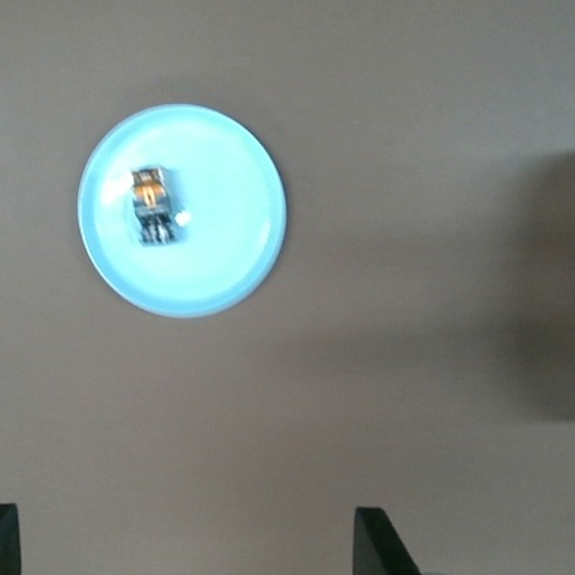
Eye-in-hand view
In the wrist camera view, aligning the jaws with the blue plate at (225,185) takes a move of 0.5 inches to the right and 6.1 inches up.
Ignoring sideways offset, the blue plate at (225,185) is ahead of the fingertips along the approach axis by 14.4 inches.
